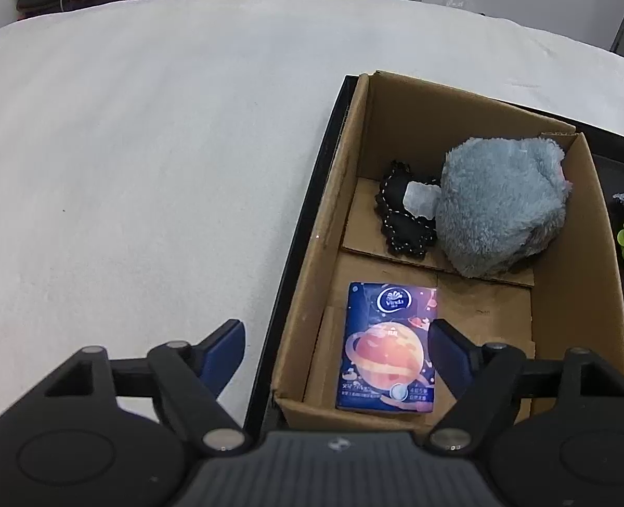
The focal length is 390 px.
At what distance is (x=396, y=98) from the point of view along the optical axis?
0.206 meters

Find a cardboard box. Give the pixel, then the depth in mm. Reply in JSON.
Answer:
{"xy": [597, 262], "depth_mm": 153}

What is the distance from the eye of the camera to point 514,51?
41.3 cm

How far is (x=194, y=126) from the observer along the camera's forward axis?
1.066ft

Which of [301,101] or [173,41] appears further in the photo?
[173,41]

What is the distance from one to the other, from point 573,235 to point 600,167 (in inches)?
6.94

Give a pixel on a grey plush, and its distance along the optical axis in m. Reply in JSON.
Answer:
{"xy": [498, 210], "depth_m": 0.176}

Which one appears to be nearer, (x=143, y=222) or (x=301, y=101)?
(x=143, y=222)

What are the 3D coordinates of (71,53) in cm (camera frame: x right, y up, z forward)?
(-36.5, 28.7, 43.9)

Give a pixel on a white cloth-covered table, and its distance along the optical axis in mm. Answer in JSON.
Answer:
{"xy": [108, 158], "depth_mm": 307}

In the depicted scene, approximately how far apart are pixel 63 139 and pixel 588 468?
1.448 feet

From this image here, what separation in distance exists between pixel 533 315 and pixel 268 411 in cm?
16.5

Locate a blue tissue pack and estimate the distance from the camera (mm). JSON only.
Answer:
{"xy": [386, 350], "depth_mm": 178}

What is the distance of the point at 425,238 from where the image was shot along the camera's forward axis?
229mm

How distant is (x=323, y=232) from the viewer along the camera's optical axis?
0.480 ft

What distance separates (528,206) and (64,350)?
28.9 cm

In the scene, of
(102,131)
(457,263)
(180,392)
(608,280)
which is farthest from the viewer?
(102,131)

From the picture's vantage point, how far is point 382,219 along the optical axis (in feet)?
0.779

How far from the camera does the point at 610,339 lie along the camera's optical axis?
0.426 ft

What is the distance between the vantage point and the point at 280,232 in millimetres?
261

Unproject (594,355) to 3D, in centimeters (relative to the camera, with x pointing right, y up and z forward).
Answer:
(7.2, -2.8, 7.8)
